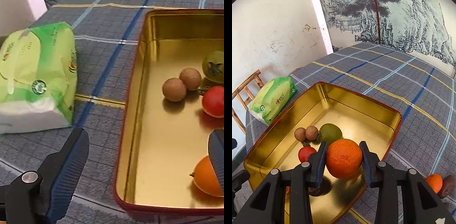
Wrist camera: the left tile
What's the camera's distance to the green fruit near (x=219, y=64) (inches)?
8.4 in
what is distance between the spot at pixel (x=53, y=207) and the green tissue pack near (x=32, y=77)
(Unit: inches)
6.9 in
From the camera's point of view, is the spot at pixel (x=45, y=99) or the small orange fruit near (x=207, y=177) farther away?
the spot at pixel (x=45, y=99)
Which is nearer in depth, the spot at pixel (x=53, y=207) or the spot at pixel (x=46, y=89)?
the spot at pixel (x=53, y=207)
Which object, the red tomato near (x=218, y=101) or the green tissue pack near (x=32, y=77), has more distance to the camera?
the green tissue pack
